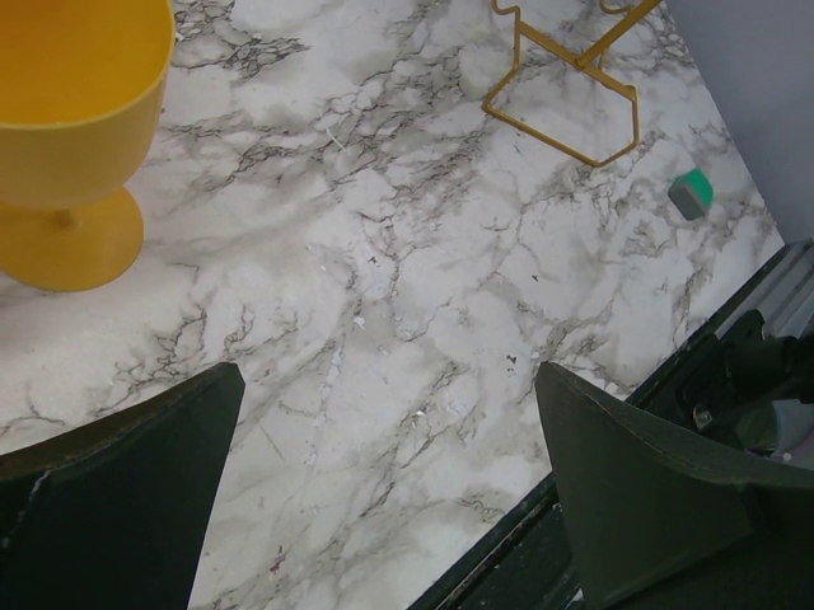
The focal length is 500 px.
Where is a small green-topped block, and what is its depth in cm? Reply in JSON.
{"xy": [691, 191], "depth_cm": 54.9}
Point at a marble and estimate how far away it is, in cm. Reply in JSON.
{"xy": [360, 240], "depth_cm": 35.7}
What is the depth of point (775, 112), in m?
0.652
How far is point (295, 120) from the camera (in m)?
0.353
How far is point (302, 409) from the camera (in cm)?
31.1
